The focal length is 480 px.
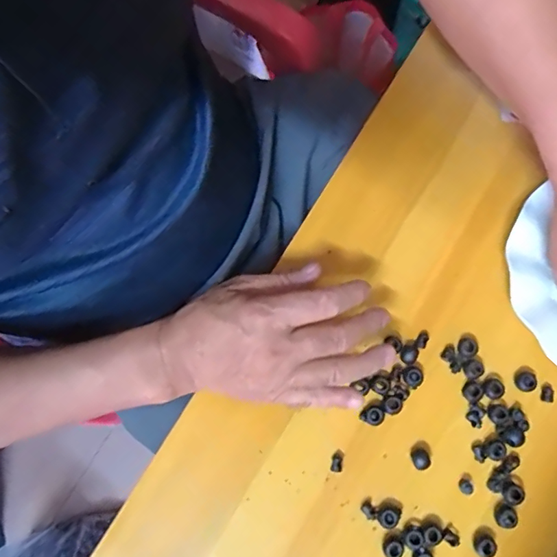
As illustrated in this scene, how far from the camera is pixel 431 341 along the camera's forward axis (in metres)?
0.39

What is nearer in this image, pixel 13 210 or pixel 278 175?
pixel 13 210

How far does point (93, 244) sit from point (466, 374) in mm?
295

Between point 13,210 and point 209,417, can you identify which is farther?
point 209,417

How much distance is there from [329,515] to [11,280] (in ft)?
0.93

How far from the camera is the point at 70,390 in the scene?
33.2 centimetres

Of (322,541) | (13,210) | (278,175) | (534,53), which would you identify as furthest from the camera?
(278,175)

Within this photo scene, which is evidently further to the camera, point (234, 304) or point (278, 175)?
point (278, 175)

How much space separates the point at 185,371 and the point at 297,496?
129mm

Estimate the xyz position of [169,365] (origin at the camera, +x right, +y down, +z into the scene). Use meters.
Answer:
(-0.077, 0.061, 0.338)

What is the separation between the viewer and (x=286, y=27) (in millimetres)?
474

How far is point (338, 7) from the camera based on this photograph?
78.2 centimetres

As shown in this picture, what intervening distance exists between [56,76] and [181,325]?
0.17m

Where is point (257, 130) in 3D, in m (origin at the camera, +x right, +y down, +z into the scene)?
(-0.021, -0.146, 0.474)

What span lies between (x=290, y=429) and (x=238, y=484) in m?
0.06

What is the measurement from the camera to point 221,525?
1.184ft

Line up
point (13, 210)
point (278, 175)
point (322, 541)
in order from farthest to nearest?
1. point (278, 175)
2. point (322, 541)
3. point (13, 210)

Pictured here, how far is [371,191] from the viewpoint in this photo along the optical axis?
42.6cm

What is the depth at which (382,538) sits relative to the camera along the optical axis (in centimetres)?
35.4

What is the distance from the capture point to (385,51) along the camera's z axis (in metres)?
0.79

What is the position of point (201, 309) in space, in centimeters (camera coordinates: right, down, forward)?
(-5.4, 2.2, 33.3)

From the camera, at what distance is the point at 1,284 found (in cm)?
32.1
